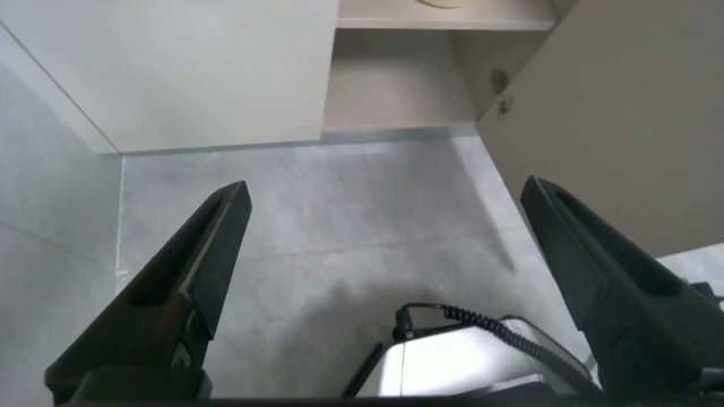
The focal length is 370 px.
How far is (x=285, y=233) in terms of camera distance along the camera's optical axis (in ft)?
2.59

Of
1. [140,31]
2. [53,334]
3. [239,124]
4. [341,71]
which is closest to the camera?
[140,31]

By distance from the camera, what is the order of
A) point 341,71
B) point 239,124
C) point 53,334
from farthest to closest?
point 341,71 → point 239,124 → point 53,334

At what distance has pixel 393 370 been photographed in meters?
0.58

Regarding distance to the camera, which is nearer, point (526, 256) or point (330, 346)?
point (330, 346)

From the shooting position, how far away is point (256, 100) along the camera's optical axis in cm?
59.6

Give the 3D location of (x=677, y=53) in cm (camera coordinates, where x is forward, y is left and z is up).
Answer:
(42.3, -38.0, 18.3)

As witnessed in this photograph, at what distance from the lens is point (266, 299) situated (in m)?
0.74

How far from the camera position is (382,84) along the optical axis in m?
0.79

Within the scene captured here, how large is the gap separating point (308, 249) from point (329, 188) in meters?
0.15

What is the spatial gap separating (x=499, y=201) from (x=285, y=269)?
55.0 centimetres

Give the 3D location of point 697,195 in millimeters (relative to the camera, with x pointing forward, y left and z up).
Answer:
(438, -419, 16)

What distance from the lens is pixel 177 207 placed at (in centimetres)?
75.6

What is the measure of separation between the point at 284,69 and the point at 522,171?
19.12 inches

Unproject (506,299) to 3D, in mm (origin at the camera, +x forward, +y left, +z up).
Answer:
(851, -350, -214)

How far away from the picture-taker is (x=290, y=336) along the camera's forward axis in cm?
73.4

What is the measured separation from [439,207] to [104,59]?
69.0cm

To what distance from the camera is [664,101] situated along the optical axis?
0.45 metres

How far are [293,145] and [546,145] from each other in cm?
52.2

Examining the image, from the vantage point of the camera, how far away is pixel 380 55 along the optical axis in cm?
81.1

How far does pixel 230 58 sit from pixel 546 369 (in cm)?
67.8

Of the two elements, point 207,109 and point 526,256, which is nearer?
point 207,109

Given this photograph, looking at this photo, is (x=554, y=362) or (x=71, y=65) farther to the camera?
(x=554, y=362)
